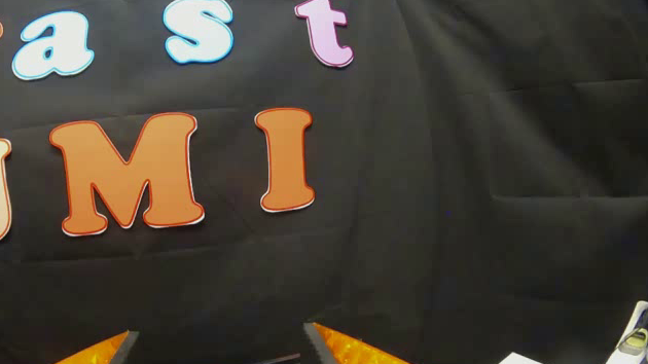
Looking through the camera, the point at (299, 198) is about 37.9 inches away.
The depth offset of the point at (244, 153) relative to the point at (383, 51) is -9.9 inches.
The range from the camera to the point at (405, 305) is 44.5 inches.
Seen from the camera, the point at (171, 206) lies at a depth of 31.2 inches.
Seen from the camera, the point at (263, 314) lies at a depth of 35.8 inches.
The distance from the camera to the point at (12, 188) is 23.3 inches.
